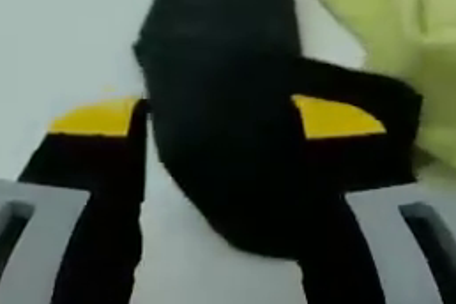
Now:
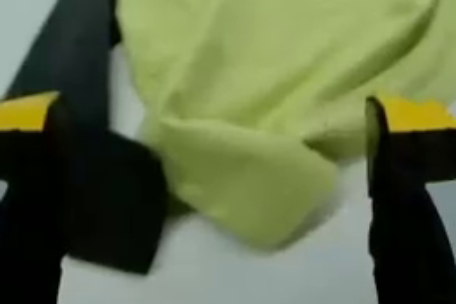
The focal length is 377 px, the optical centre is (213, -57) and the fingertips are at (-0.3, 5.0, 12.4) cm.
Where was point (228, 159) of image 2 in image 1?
out of view
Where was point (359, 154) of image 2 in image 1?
out of view
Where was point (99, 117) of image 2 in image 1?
[289, 45]
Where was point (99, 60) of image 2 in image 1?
out of view
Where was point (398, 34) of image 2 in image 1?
out of view
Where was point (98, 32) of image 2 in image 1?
out of view
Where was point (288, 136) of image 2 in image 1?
out of view
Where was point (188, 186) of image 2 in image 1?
[436, 124]
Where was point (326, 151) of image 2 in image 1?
out of view
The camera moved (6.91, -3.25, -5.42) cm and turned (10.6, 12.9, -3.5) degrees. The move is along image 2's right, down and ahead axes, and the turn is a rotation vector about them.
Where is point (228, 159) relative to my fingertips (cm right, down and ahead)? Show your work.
Match in image 1: out of view, so can't triangulate
Depth ≈ 16.8 cm
Right of the camera ≈ 0.8 cm
Down from the camera ≈ 10.9 cm
Offset = (right, down, depth) - fingertips = (0.8, 10.9, 16.8) - (-0.3, 5.0, 12.4) = (1.1, 5.9, 4.4) cm
Is that point where the fingertips would close? no
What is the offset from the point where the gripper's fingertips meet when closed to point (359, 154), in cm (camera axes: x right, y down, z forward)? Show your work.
Match in image 1: out of view, so can't triangulate
Depth ≈ 19.0 cm
Right of the camera ≈ 8.9 cm
Down from the camera ≈ 12.8 cm
Offset = (right, down, depth) - fingertips = (8.9, 12.8, 19.0) - (-0.3, 5.0, 12.4) = (9.2, 7.8, 6.6) cm
Is that point where the fingertips would close? no
